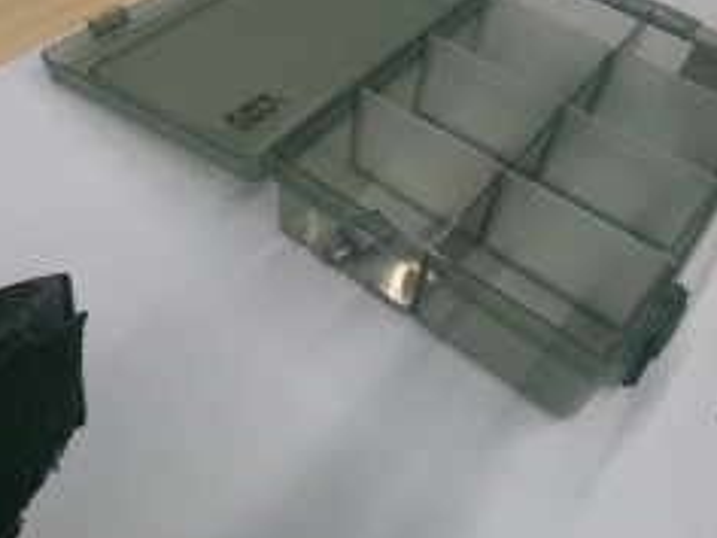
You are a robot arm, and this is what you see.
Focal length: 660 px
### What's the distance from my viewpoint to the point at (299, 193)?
8.9 inches

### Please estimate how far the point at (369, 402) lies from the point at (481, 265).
2.8 inches

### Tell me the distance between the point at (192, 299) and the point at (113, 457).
2.4 inches

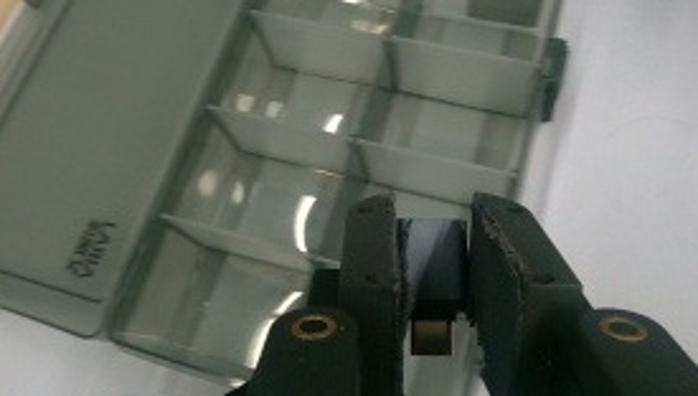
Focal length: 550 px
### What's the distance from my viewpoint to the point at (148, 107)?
11.0 inches

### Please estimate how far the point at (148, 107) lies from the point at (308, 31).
3.7 inches

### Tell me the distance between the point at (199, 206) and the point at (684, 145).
8.7 inches

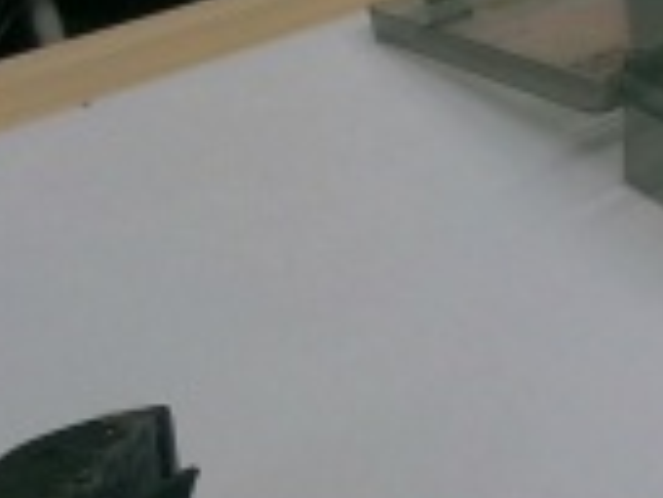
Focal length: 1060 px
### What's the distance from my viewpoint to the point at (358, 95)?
15.9 inches

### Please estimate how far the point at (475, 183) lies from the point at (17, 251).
5.5 inches

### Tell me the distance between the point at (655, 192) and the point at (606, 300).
2.0 inches

